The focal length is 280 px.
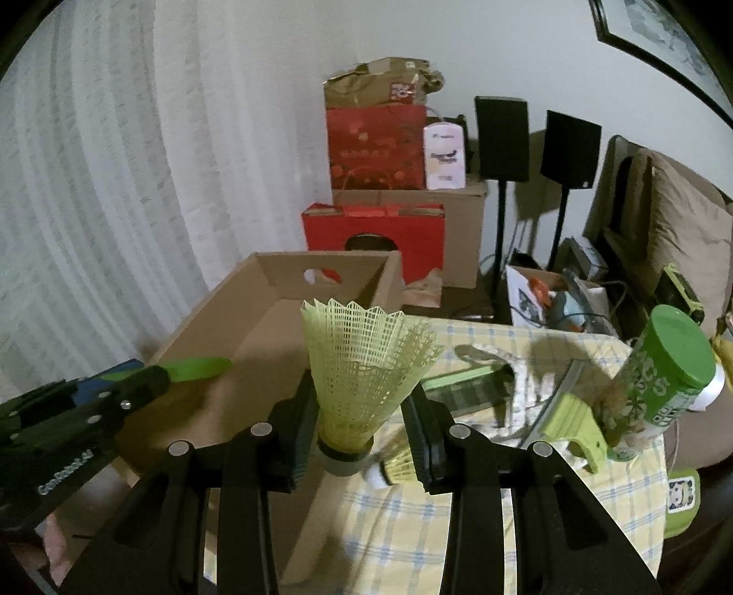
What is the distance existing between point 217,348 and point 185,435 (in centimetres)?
12.7

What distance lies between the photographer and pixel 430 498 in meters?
0.199

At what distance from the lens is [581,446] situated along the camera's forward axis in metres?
0.178

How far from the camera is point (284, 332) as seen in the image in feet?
1.289

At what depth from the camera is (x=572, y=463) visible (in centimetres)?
17.7

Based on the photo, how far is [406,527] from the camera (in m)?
0.180

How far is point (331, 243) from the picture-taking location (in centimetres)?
62.4

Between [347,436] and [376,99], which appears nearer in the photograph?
[347,436]

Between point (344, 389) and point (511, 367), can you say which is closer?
point (344, 389)

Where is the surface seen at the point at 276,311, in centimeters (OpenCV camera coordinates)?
(-13.6, 1.3, 43.4)

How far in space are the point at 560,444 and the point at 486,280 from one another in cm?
94.0

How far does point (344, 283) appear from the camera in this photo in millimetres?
400

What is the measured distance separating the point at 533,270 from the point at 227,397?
0.750m

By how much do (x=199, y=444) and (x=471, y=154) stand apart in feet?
3.205

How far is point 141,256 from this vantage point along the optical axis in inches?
12.11

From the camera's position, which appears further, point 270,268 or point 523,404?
point 270,268

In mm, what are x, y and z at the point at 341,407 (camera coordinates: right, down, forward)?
(-8, 38, 98)
